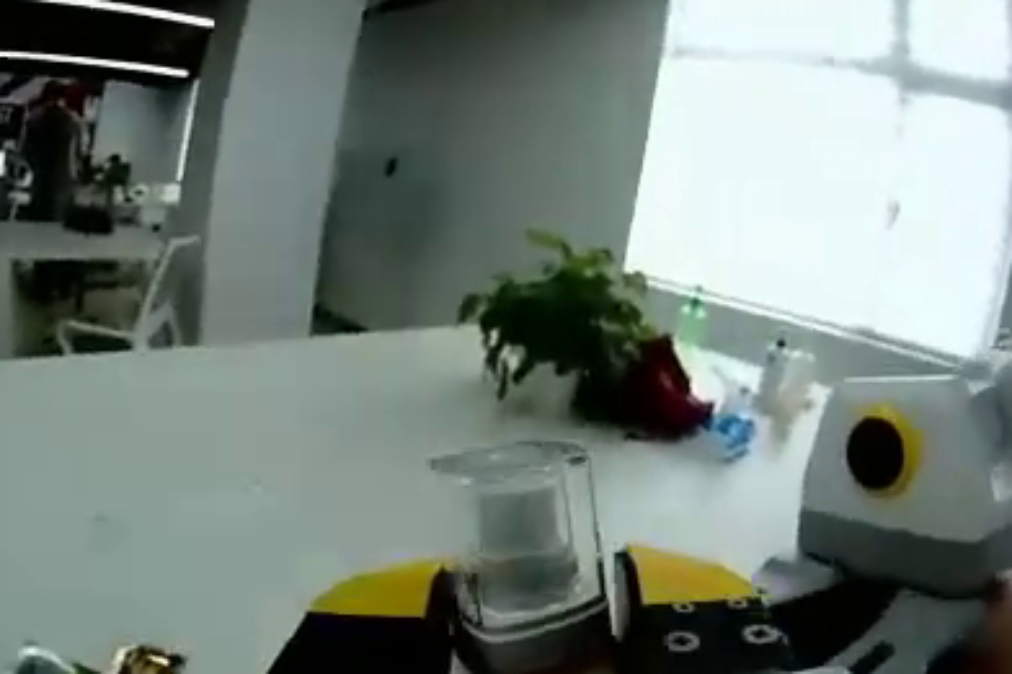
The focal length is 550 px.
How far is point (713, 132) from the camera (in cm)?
235.0
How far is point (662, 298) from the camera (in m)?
2.481
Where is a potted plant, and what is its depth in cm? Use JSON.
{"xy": [569, 318], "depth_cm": 100.8}
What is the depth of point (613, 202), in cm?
264.3
